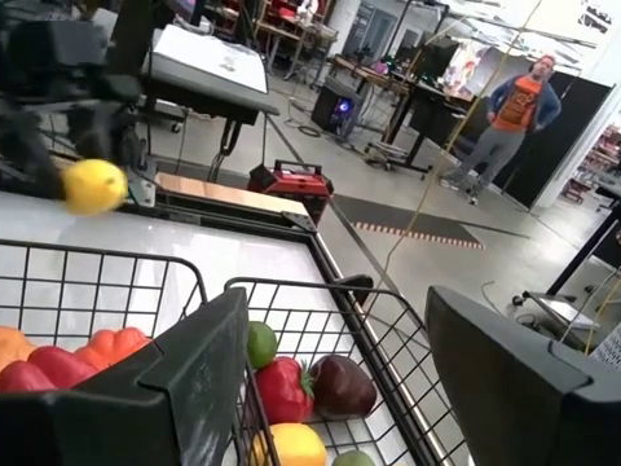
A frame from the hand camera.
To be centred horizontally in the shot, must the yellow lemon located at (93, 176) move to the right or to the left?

right

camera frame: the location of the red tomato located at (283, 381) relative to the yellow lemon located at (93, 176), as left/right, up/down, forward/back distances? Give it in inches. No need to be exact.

7 to the right / 8 down / 2 forward

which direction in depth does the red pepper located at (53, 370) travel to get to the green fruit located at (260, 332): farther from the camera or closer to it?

farther

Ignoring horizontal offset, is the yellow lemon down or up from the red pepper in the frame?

up

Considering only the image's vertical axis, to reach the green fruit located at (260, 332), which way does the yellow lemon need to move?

down

